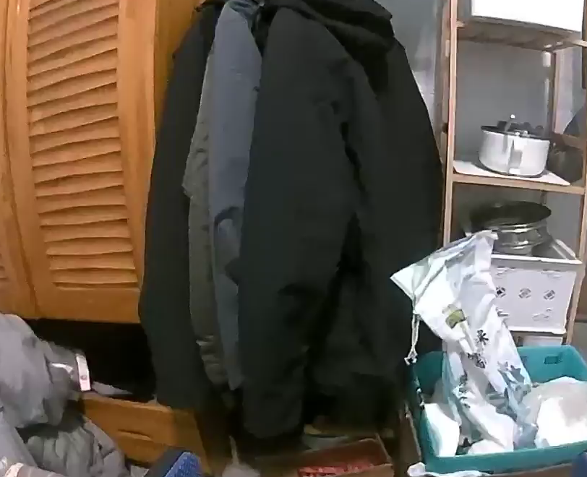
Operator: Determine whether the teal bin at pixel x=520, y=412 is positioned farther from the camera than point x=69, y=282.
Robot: Nope.
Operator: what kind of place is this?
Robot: it looks like a cluttered indoor storage corner with a wooden louvered cabinet, hanging coats and a shelf rack.
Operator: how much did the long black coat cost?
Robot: i can't tell what the coat cost from a photo.
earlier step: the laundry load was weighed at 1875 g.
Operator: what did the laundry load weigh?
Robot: 1875 g
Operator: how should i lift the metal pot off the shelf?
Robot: hold it level with a firm grip on its body or handles, and keep the lid from sliding off.
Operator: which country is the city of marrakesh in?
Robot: morocco
